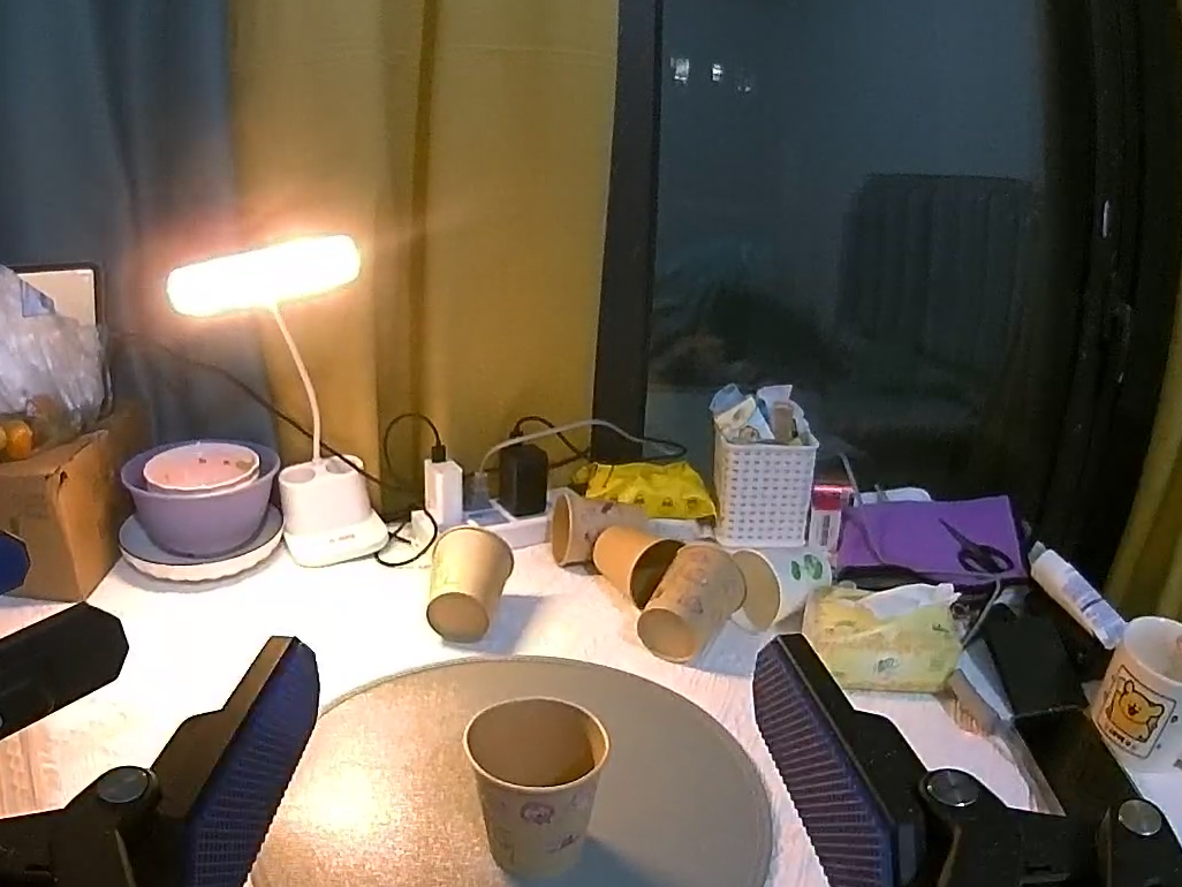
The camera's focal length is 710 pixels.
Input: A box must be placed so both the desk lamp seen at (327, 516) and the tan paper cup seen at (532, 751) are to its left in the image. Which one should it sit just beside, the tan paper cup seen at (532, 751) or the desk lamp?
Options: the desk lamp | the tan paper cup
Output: the tan paper cup
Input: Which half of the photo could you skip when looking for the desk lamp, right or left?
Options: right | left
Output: right
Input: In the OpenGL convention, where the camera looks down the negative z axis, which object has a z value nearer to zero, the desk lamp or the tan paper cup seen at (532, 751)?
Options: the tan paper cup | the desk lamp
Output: the tan paper cup
